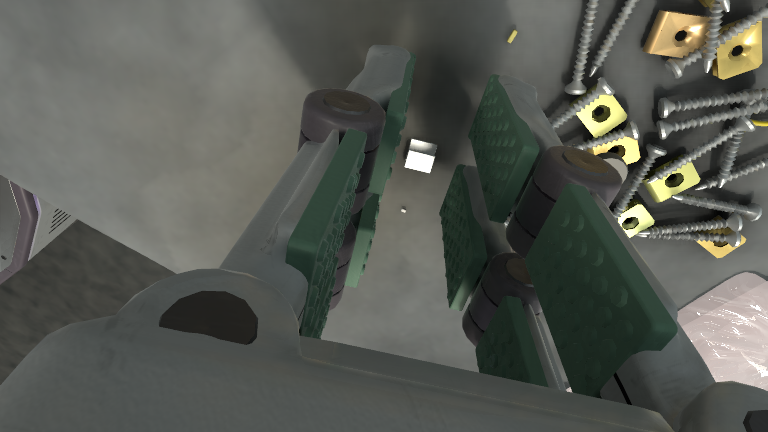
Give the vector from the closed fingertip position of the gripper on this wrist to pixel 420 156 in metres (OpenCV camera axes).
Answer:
(0.000, -0.008, 0.032)

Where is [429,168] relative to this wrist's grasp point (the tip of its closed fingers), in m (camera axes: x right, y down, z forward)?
(0.004, -0.004, 0.034)

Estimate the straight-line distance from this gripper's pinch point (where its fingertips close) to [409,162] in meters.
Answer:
0.034

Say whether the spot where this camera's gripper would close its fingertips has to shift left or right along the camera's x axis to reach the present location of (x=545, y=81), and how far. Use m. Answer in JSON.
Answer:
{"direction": "right", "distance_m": 0.040}

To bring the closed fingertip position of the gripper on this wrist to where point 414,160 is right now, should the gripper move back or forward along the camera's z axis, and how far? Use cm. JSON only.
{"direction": "forward", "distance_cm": 3.3}

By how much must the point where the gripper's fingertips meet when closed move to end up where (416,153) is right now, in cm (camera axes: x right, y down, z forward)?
(-0.1, -0.9, 3.1)

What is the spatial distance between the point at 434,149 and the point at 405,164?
0.038 feet

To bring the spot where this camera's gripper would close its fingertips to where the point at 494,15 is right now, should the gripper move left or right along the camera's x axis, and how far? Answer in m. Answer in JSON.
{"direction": "right", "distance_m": 0.021}

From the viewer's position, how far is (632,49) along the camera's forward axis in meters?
0.139

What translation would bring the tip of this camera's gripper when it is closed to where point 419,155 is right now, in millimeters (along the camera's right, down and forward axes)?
(0, -8, 32)

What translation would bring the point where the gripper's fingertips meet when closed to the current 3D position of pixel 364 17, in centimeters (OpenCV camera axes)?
(-1.9, -4.8, 1.3)

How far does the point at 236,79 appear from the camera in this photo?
0.507 ft

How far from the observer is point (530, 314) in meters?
0.097

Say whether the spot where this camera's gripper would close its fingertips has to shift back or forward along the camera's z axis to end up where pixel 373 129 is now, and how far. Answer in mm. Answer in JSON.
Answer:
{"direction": "back", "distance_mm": 45}

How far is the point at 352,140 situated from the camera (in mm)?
76

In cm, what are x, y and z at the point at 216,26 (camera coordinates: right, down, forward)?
(-5.4, -6.1, 14.6)

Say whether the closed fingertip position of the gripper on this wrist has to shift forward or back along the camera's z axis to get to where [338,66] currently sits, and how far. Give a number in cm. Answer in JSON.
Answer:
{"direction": "forward", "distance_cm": 2.2}

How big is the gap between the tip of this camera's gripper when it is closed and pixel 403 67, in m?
0.029
